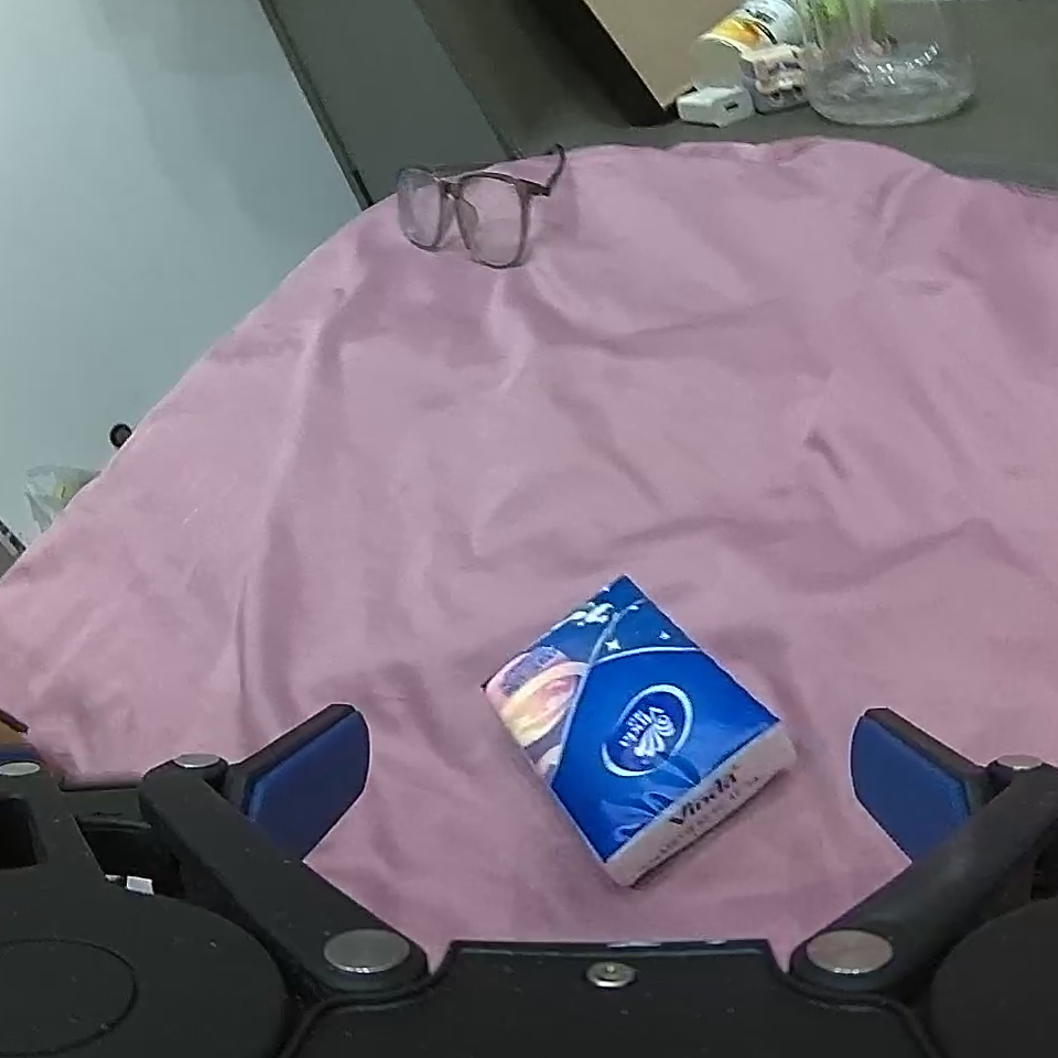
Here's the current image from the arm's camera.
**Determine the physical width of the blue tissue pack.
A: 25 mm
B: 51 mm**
B: 51 mm

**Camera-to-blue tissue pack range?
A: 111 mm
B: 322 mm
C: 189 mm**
C: 189 mm

